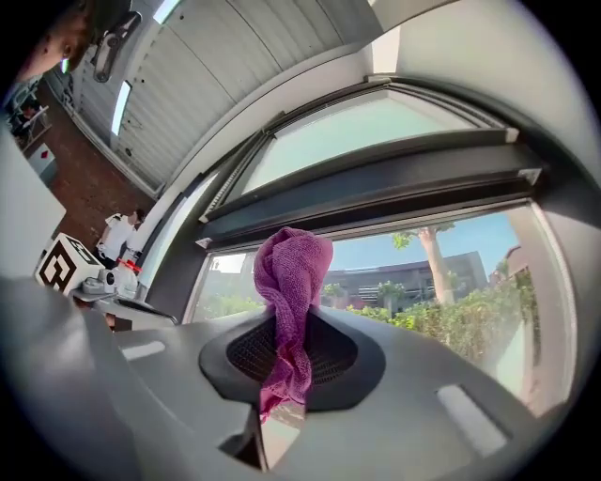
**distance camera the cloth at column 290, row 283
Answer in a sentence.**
The z-distance from the camera to the cloth at column 290, row 283 is 9.7 centimeters.

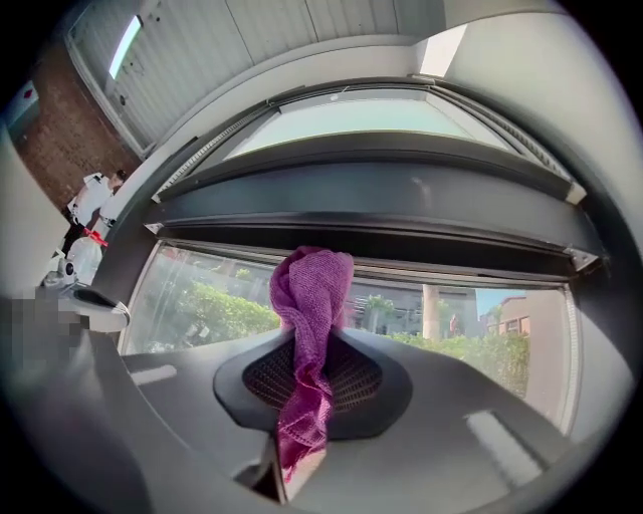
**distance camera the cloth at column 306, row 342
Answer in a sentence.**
The z-distance from the camera to the cloth at column 306, row 342 is 9.1 centimeters.

